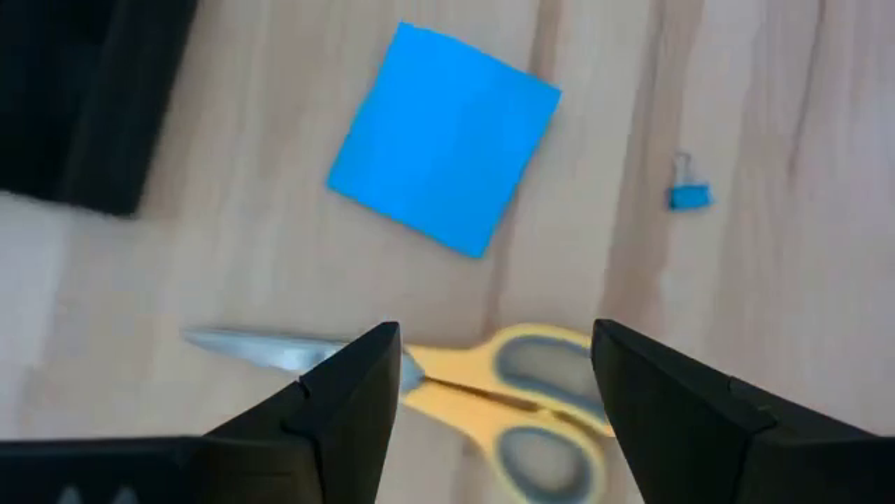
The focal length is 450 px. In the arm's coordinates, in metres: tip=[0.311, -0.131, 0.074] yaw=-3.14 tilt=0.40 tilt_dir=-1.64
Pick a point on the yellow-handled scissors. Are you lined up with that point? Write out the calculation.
Yellow-handled scissors: at (483, 385)
Where the gripper would land: (470, 310)
Gap right in the image ≈ 0.005 m
Gap up in the image ≈ -0.029 m
Image right, in the arm's axes = (cos(yaw), sin(yaw)) = (cos(-3.14), sin(-3.14)) = (-1.000, -0.002)
Image up, in the arm's axes = (-sin(yaw), cos(yaw)) = (0.002, -1.000)
Move = gap right × image right + gap up × image up = 0.005 × (-1.000, -0.002) + (-0.029) × (0.002, -1.000) = (-0.005, 0.029) m
Goal = tip + move = (0.311, -0.131) + (-0.005, 0.029) = (0.306, -0.102) m
Length of the move = √((-0.005)² + 0.029²) = 0.029 m
Lined up (within 0.02 m)? 0.029 ≥ 0.02, so no
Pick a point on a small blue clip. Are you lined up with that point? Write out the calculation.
Small blue clip: at (685, 191)
Where the gripper would land: (470, 310)
Gap right in the image ≈ 0.092 m
Gap up in the image ≈ 0.051 m
Image right, in the arm's axes = (cos(yaw), sin(yaw)) = (cos(-3.14), sin(-3.14)) = (-1.000, -0.002)
Image up, in the arm's axes = (-sin(yaw), cos(yaw)) = (0.002, -1.000)
Move = gap right × image right + gap up × image up = 0.092 × (-1.000, -0.002) + 0.051 × (0.002, -1.000) = (-0.092, -0.051) m
Goal = tip + move = (0.311, -0.131) + (-0.092, -0.051) = (0.219, -0.182) m
Length of the move = √((-0.092)² + (-0.051)²) = 0.105 m
Lined up (within 0.02 m)? 0.105 ≥ 0.02, so no
